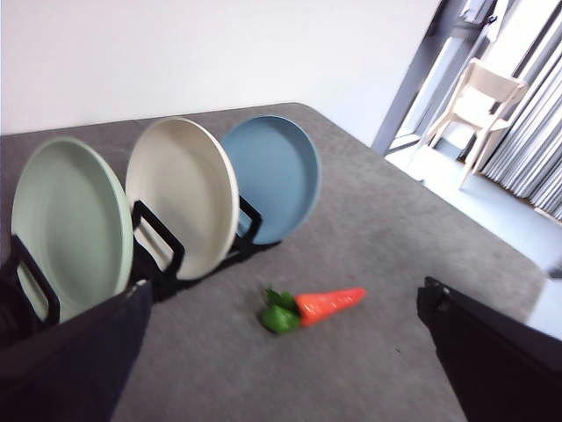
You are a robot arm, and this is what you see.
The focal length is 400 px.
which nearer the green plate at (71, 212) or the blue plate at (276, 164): the green plate
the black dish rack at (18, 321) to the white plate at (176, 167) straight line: 24 cm
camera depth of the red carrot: 53 cm
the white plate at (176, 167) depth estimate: 52 cm
